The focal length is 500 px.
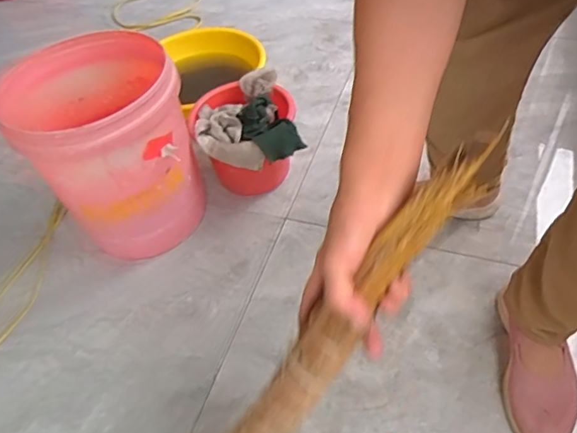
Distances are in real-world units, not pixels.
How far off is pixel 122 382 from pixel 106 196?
12.72 inches

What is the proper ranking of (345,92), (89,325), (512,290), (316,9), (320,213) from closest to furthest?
(512,290) < (89,325) < (320,213) < (345,92) < (316,9)

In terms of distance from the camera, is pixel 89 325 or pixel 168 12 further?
pixel 168 12

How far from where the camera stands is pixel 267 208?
1126 millimetres

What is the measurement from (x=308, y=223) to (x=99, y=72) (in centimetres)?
53.2

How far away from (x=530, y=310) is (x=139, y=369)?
25.68 inches

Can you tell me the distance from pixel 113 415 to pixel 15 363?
22.9 cm

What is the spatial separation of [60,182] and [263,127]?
1.370 feet

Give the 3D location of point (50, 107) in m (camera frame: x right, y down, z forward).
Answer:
(-0.467, -0.214, 0.975)

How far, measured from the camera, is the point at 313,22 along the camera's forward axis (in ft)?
5.524

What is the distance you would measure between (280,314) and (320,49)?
37.79 inches

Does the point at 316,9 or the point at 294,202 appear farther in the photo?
the point at 316,9

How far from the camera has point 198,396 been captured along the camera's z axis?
857 millimetres

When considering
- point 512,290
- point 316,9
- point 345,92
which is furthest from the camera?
point 316,9

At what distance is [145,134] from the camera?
844 millimetres

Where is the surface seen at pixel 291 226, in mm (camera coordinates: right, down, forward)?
(5, 20, 1082)

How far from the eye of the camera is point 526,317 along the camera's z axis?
0.763 m

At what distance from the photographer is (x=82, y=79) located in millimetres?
994

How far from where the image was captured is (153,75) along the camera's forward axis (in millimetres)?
1071

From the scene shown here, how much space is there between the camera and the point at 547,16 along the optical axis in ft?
1.912

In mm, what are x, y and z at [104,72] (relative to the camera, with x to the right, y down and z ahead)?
(-377, -295, 1016)

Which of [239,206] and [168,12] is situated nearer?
[239,206]

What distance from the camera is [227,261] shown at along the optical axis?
1034mm
